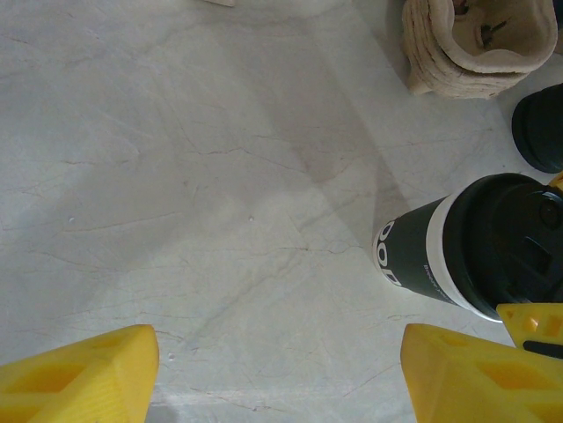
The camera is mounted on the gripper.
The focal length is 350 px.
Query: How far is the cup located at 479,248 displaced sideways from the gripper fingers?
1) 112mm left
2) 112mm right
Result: 2) 112mm right
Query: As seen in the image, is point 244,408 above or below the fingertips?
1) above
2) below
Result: 2) below
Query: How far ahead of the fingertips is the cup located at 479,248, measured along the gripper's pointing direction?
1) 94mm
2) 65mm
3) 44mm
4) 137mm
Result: 1) 94mm
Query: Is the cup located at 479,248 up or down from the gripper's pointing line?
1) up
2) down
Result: 2) down
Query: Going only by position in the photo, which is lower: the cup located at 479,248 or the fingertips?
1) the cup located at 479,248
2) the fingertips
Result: 2) the fingertips
